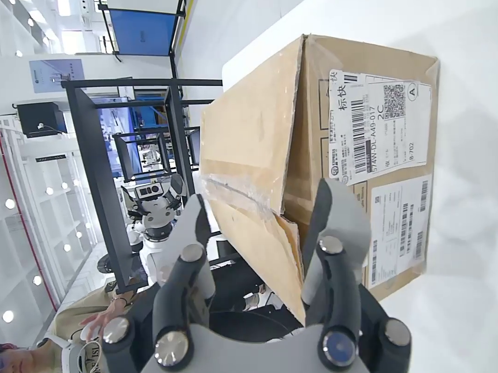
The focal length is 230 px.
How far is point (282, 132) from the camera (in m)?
0.161
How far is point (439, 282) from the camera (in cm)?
24.5
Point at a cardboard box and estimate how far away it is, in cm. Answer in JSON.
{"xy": [253, 125], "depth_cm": 20.7}
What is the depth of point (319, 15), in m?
0.333
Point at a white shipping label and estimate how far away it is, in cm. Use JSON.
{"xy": [379, 125], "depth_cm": 18.5}
